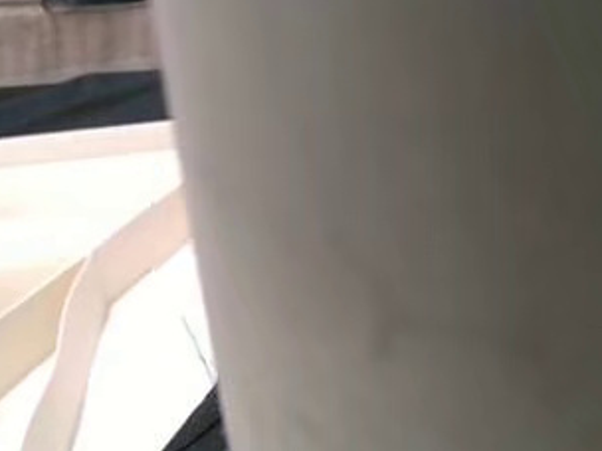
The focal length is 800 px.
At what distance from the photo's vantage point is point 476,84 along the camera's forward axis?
0.140 feet

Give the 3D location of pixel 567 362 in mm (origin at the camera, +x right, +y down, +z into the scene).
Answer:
(16, 8, 48)

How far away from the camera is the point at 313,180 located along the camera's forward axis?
0.050 metres

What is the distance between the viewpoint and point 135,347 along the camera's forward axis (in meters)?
0.351

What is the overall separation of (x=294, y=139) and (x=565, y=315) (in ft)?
0.064

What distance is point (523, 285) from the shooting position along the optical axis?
0.046 metres

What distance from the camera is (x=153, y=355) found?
34.5cm

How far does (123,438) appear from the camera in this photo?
0.308 m

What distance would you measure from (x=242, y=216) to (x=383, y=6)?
0.018m

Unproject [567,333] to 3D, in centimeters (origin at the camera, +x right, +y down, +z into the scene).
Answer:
(1.6, 0.7, 4.7)

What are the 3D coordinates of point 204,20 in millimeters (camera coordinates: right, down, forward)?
(-6, -13, 50)

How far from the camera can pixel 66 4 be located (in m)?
0.892

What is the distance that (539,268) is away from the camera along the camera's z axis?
46mm

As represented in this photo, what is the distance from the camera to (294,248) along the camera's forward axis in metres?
0.053
